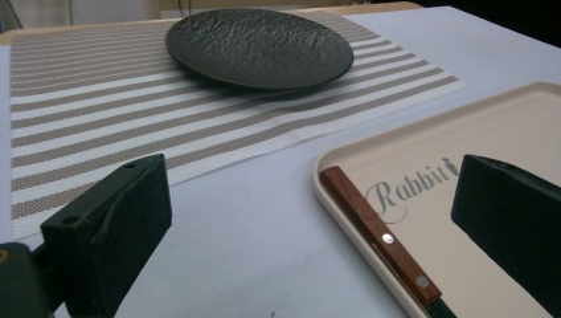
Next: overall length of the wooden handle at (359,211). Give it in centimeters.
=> Best guess, 9.5 centimeters.
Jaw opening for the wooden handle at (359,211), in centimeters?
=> Maybe 1.5 centimeters.
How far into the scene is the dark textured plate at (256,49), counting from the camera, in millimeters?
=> Looks like 338 millimeters.
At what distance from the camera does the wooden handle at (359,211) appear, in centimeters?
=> Approximately 17.7 centimeters.
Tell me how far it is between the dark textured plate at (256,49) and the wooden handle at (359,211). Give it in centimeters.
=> 24.0 centimeters
